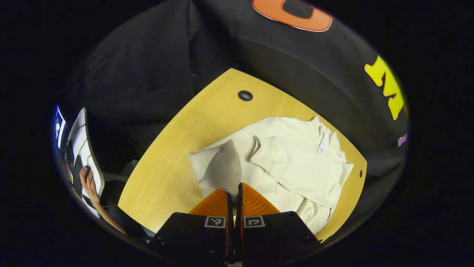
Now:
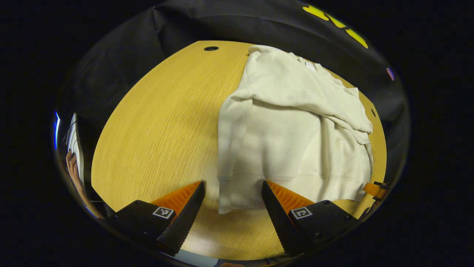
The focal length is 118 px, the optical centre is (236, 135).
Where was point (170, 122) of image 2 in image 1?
hidden
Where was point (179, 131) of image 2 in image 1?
hidden
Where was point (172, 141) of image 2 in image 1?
hidden
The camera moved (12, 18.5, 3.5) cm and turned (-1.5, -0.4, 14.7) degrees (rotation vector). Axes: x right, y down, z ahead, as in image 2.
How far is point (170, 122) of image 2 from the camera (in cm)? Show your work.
Match in image 1: hidden, so can't triangulate
Estimated depth ≈ 18.6 cm
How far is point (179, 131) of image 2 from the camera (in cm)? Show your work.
Match in image 1: hidden, so can't triangulate
Estimated depth ≈ 18.1 cm
